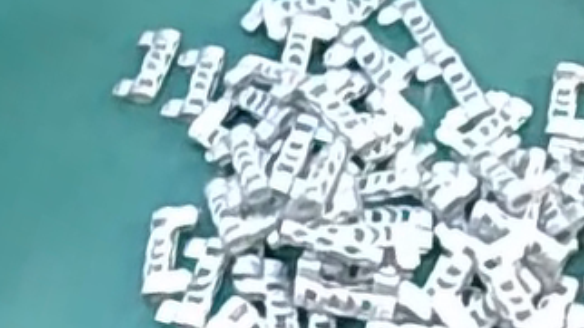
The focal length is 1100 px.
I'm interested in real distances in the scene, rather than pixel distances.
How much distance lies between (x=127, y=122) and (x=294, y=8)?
7.0cm

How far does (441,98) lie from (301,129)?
0.169ft

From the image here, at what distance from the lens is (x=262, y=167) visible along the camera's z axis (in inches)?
13.45

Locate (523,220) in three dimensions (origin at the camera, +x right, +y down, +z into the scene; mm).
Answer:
(67, 16, 318)

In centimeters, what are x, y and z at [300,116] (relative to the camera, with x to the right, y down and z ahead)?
(0.3, -1.5, 35.3)

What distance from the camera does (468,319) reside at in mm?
307

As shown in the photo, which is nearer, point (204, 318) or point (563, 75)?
point (204, 318)

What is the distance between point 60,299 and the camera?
1.109 ft

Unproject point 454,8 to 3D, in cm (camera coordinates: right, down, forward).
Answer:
(5.8, -5.6, 38.7)

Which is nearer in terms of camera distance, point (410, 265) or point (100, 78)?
point (410, 265)

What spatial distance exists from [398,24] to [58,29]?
12.5 centimetres

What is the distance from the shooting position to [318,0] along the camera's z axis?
38.6 centimetres

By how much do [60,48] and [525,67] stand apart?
166 millimetres

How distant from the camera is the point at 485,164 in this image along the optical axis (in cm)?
33.6

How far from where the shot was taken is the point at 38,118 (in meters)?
0.38

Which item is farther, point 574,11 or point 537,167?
point 574,11

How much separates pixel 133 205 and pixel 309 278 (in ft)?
0.23

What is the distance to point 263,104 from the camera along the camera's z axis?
0.36 meters

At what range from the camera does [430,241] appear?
329 millimetres

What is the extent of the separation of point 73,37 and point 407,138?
5.28 inches

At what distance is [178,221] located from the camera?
1.129ft
